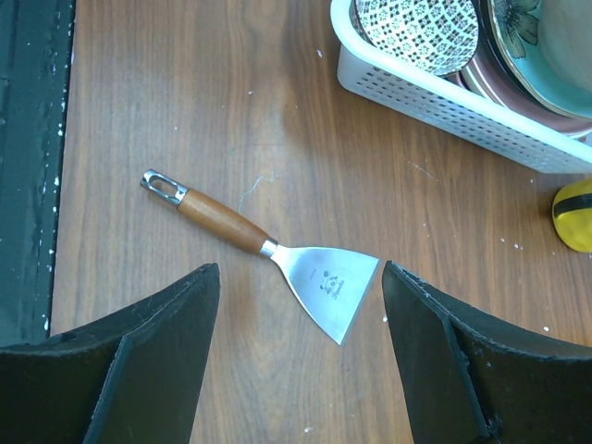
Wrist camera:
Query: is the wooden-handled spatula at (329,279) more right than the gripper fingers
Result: yes
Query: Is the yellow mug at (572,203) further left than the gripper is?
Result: no
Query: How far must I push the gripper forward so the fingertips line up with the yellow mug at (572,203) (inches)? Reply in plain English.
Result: The yellow mug at (572,203) lies ahead of the gripper tips, along the gripper axis, by 6.5 inches.
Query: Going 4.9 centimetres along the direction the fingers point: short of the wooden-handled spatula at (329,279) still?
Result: yes
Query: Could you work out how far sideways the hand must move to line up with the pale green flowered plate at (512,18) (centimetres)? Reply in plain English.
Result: Lining my fingers up with the pale green flowered plate at (512,18) takes a sideways move of 19.2 centimetres to the right.
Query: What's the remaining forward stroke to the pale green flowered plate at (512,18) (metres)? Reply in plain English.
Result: Looking down the gripper's axis, the fingertips are behind the pale green flowered plate at (512,18) by 0.275 metres.
